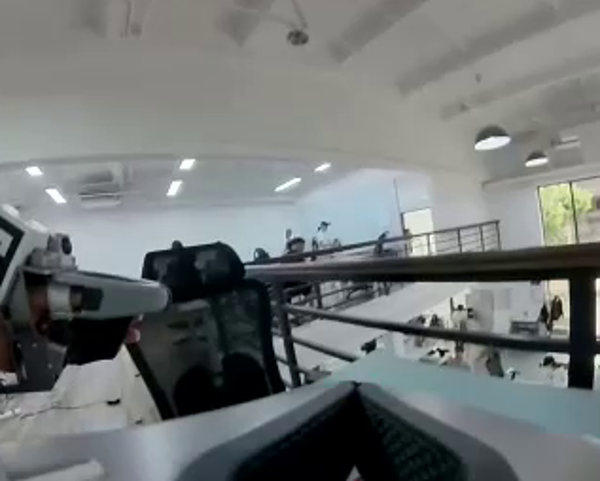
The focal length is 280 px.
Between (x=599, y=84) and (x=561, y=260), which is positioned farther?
(x=599, y=84)

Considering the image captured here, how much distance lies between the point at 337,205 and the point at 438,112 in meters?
2.88

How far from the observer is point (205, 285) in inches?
39.24

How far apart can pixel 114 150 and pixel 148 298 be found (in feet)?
9.57

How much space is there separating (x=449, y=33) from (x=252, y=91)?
9.299ft

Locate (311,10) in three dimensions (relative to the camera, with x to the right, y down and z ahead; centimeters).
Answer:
(1.9, -265.4, 283.5)

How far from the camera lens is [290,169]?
5199mm

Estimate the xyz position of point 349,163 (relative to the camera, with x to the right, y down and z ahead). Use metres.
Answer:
(0.706, -1.143, 4.124)

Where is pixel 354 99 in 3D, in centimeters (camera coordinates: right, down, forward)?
(79.1, -220.9, 415.6)

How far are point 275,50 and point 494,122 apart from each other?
4.66 metres

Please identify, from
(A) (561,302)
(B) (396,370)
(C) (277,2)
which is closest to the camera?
(B) (396,370)

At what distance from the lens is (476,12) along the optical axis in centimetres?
267.5

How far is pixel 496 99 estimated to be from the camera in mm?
4108

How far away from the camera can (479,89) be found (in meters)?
4.23

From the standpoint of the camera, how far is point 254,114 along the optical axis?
3301mm

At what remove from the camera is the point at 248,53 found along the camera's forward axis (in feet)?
10.73

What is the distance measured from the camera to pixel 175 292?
93.8 centimetres

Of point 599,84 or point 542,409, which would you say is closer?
point 542,409

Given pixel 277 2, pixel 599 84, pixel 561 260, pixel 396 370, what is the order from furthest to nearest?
1. pixel 599 84
2. pixel 277 2
3. pixel 396 370
4. pixel 561 260

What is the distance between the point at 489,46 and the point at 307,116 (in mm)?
2887

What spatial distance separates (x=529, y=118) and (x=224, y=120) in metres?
5.76

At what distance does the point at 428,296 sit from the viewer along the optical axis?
423.5cm
